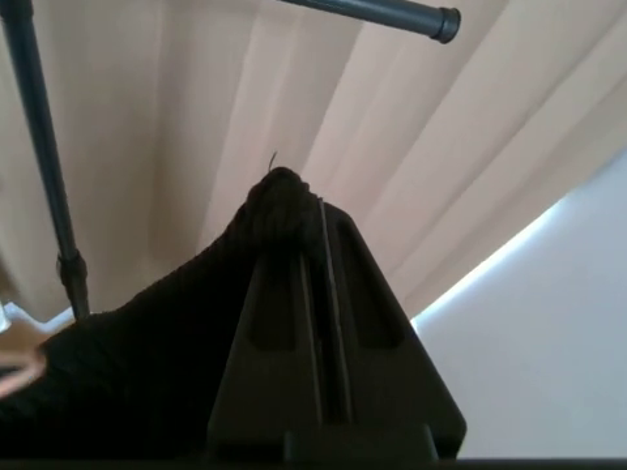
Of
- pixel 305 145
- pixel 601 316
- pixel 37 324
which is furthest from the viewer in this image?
pixel 37 324

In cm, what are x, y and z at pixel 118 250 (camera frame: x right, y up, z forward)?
(-46.5, -3.5, 97.4)

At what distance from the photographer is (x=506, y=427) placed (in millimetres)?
1133

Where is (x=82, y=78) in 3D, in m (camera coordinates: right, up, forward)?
(-0.329, 0.223, 0.578)

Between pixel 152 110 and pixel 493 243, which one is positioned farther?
pixel 493 243

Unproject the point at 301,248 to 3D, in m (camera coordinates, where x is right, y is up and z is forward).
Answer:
(-0.003, -0.003, 0.103)

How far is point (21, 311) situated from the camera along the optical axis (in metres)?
1.051

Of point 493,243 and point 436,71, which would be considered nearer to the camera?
point 436,71

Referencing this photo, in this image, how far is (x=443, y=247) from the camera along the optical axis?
116.9cm

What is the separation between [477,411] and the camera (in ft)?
4.052

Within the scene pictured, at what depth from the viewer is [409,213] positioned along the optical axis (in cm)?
100.6

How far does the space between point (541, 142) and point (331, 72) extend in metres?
0.459

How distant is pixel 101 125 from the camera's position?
26.29 inches

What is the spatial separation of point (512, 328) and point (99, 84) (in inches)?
42.72

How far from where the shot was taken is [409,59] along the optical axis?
0.649 meters

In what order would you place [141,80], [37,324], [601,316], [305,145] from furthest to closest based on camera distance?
[37,324] → [601,316] → [305,145] → [141,80]

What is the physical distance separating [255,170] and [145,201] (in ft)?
0.840

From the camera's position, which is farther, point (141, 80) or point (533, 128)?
point (533, 128)

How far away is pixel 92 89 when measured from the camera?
0.597 meters

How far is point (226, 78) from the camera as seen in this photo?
0.626m

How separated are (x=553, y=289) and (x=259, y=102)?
0.806 m

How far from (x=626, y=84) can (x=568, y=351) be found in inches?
22.13

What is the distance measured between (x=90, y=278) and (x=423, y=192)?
821 mm
